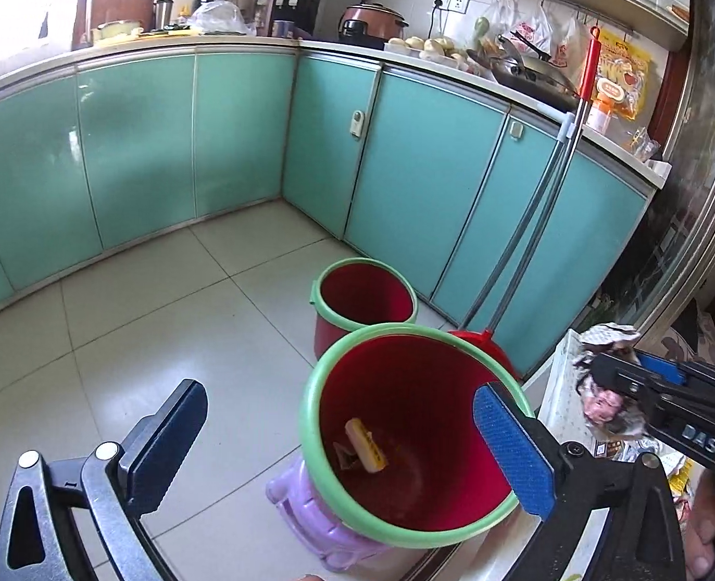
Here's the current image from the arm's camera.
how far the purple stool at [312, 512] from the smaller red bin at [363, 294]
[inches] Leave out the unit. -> 23.0
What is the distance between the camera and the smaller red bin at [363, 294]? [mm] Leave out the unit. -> 869
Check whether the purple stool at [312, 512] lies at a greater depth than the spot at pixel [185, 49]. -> no
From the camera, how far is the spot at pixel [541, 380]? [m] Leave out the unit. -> 0.507
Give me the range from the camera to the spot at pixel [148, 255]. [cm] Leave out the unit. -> 99.4
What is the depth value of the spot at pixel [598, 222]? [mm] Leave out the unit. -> 608
